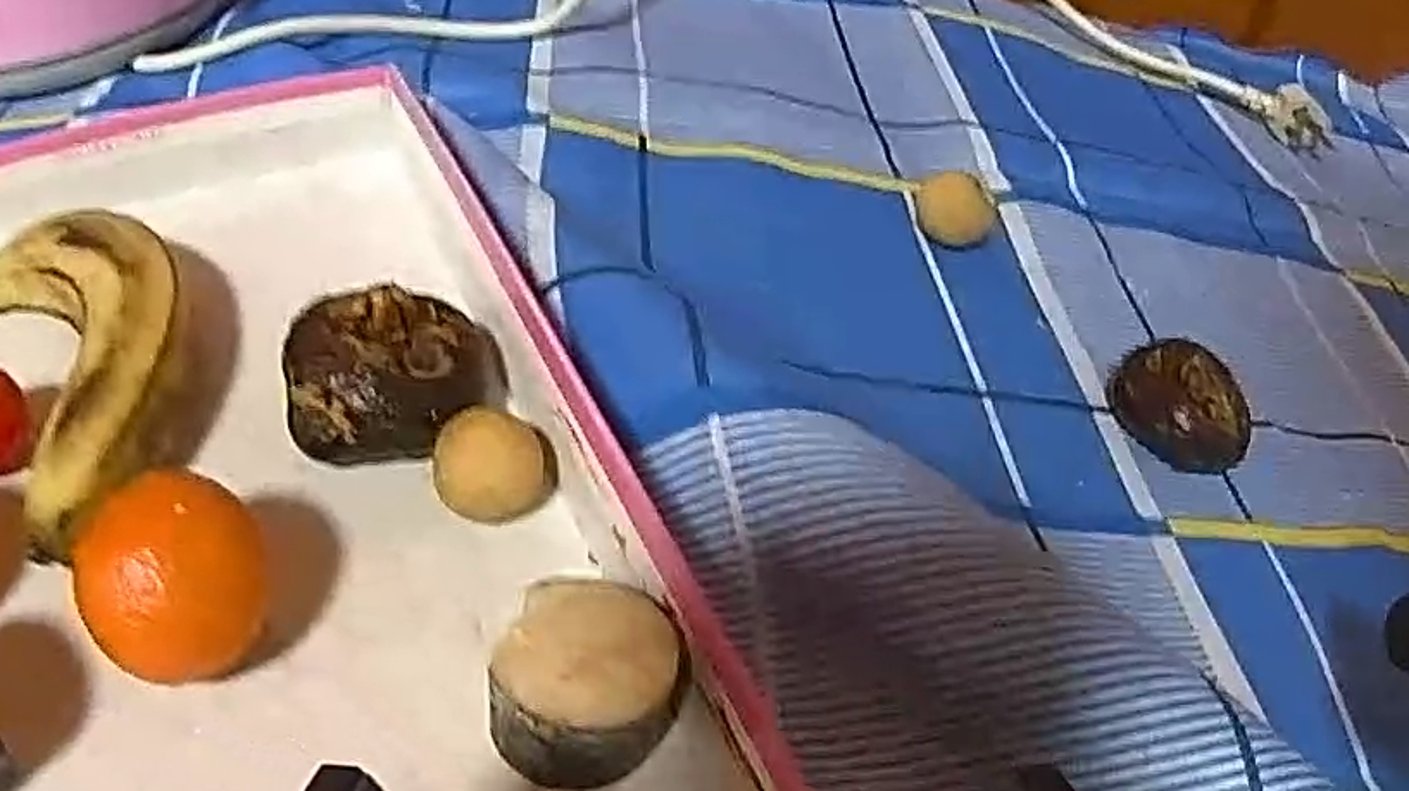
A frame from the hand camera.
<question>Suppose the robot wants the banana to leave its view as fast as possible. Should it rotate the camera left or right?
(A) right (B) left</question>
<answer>(A) right</answer>
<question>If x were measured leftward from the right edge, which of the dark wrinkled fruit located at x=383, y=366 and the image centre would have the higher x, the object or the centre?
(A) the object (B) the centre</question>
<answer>(A) the object</answer>
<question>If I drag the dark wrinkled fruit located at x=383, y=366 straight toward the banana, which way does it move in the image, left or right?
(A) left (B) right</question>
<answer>(A) left</answer>
